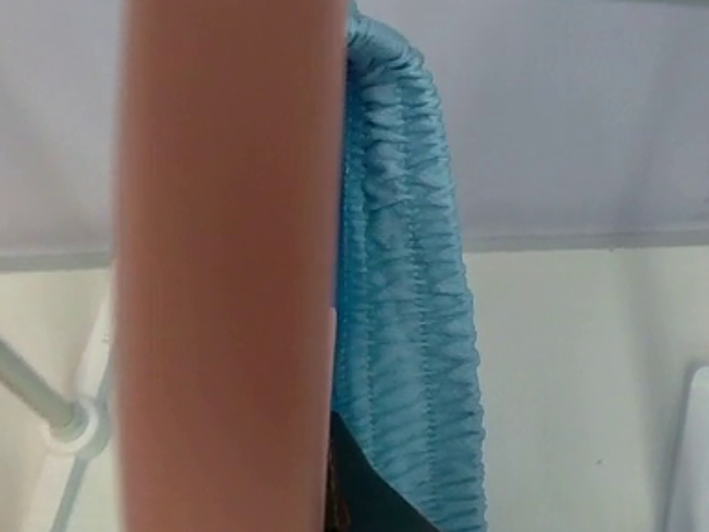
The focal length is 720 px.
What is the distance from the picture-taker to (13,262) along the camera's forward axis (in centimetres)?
76.0

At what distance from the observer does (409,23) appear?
51.6cm

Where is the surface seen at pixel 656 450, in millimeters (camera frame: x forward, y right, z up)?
(603, 251, -154)

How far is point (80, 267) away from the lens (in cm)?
74.9

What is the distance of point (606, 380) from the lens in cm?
64.0

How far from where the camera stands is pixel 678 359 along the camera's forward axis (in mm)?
647

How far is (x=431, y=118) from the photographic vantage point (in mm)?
185

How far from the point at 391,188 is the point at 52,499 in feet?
1.78

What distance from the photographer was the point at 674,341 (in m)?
0.66

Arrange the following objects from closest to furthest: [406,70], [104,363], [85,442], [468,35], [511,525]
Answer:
1. [406,70]
2. [468,35]
3. [511,525]
4. [85,442]
5. [104,363]

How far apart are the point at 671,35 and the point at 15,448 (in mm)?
640

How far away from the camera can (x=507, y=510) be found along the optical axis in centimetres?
58.4

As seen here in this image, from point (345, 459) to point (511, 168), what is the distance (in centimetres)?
57.0

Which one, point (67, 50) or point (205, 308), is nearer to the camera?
point (205, 308)

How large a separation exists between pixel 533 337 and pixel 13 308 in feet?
1.71

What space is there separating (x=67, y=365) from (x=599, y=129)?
1.735 ft

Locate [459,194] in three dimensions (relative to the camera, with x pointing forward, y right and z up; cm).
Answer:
(68.0, 9.5, 6.5)

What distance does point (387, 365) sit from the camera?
0.17 metres

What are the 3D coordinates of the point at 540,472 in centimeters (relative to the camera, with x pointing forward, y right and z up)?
(59.9, 15.5, -17.2)

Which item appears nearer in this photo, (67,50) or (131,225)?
(131,225)

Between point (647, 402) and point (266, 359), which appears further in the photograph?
point (647, 402)

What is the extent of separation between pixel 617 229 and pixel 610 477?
0.25 m

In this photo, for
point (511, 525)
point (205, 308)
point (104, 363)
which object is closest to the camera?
point (205, 308)
